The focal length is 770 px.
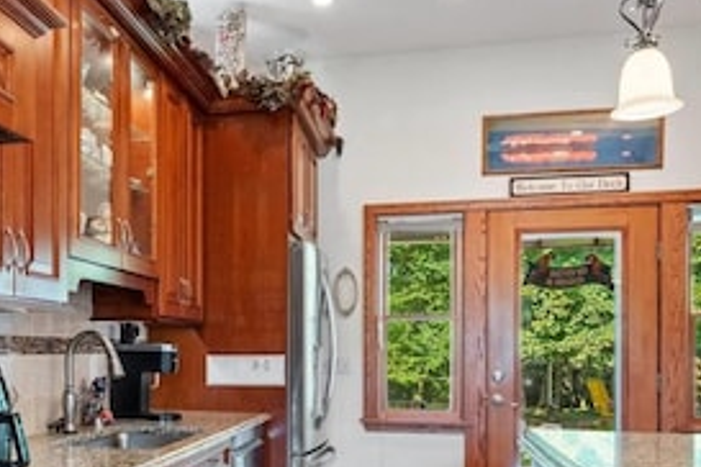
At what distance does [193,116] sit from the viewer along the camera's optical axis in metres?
3.89

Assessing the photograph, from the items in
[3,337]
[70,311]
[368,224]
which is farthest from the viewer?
[368,224]

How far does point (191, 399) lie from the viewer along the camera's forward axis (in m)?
3.83

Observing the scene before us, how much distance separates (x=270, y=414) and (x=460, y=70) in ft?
8.27

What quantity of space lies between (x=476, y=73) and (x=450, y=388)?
1.93 m

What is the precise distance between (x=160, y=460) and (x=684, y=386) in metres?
3.57

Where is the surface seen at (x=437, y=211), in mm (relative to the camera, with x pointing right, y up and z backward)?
(499, 113, -4988)

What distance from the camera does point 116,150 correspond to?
2858 mm

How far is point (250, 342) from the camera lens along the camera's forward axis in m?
3.85

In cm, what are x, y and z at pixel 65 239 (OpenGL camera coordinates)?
(-89, -1, -233)

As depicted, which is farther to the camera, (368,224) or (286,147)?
(368,224)

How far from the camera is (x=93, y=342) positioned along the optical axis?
2.94 meters

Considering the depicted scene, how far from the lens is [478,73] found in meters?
5.12

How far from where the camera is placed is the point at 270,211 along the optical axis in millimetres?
3939

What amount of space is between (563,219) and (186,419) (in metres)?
2.66

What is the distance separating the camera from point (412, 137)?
5079 mm

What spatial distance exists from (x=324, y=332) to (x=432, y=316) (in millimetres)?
1019

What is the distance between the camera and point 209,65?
364 centimetres

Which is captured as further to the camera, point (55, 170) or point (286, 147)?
point (286, 147)

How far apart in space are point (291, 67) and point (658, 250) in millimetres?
2426

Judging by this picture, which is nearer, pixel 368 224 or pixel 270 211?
pixel 270 211

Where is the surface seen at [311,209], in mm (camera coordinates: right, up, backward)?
(-243, 132, -4600)

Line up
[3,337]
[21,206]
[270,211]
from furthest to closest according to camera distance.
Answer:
[270,211]
[3,337]
[21,206]
